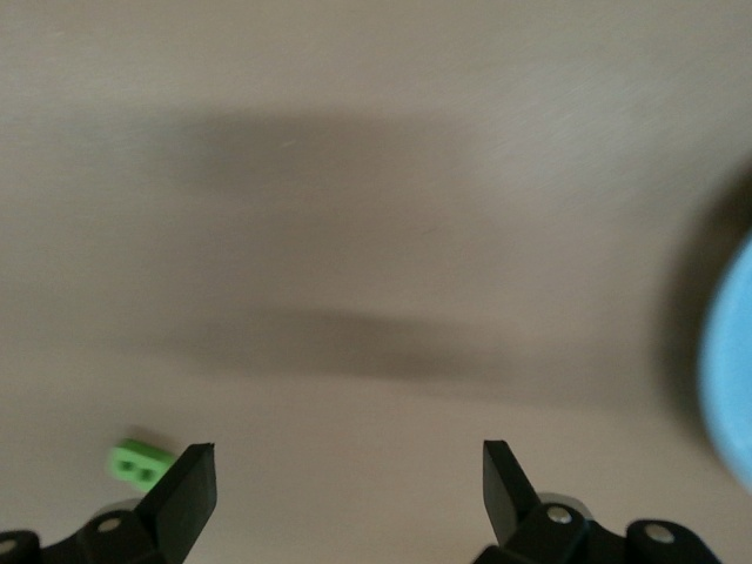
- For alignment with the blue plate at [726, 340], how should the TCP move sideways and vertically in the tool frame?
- Right 6.3 inches and up 1.3 inches.
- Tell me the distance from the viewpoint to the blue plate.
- Approximately 7.6 inches.
